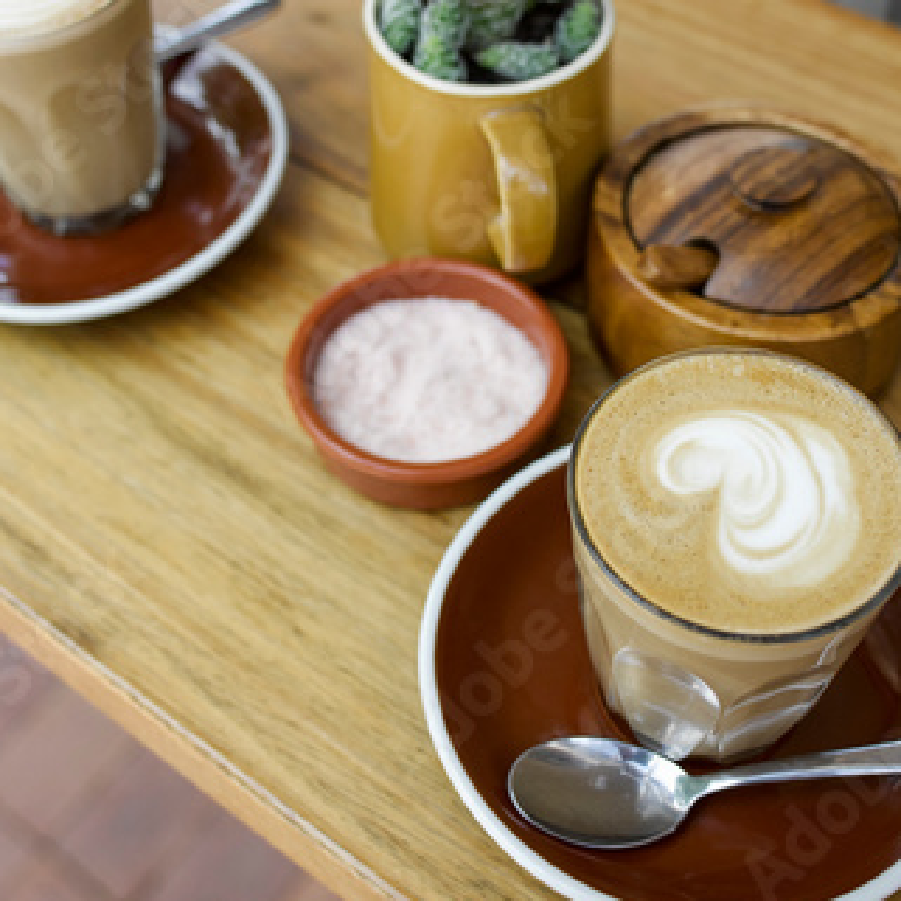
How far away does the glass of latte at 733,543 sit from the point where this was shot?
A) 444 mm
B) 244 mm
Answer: A)
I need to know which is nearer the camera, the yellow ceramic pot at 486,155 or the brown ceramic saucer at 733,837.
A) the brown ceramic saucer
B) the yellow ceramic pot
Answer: A)
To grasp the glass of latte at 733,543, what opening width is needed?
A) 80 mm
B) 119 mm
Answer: A)
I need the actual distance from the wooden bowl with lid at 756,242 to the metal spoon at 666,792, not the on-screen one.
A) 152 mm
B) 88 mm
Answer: A)
